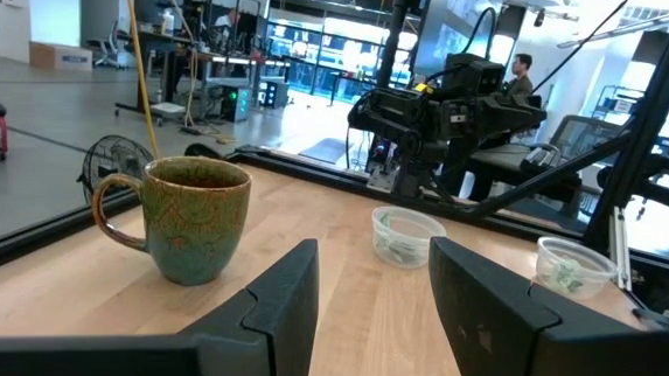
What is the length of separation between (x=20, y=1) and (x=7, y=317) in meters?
7.19

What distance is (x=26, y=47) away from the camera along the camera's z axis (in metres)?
5.59

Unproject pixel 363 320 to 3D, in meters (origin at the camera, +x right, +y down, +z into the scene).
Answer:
(0.031, 0.140, 0.400)

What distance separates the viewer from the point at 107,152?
1.77 m

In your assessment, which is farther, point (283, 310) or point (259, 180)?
point (259, 180)

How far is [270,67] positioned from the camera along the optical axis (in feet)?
17.80

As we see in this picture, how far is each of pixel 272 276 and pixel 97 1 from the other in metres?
7.44

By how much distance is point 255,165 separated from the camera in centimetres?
82.9

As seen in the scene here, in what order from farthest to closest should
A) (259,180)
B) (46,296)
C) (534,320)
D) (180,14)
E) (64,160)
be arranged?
(180,14)
(64,160)
(259,180)
(46,296)
(534,320)

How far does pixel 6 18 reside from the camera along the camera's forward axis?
5.38 m

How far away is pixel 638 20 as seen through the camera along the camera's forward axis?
4.38 m

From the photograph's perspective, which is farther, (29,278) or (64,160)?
(64,160)

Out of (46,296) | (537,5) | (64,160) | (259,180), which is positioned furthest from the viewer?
(537,5)

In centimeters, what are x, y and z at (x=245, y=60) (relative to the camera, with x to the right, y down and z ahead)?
(-120.9, -174.4, 513.6)

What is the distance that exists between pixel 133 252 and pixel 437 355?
13.68 inches

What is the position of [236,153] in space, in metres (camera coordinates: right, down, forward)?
(-0.215, -0.076, 0.829)

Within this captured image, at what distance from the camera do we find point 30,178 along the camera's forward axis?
254.4cm

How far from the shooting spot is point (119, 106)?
474.2 cm

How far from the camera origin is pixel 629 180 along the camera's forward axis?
64.0 centimetres

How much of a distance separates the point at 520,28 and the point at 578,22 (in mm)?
708

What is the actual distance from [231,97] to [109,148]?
3.74 m

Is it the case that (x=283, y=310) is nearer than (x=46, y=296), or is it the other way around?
(x=283, y=310)

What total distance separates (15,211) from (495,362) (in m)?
2.73
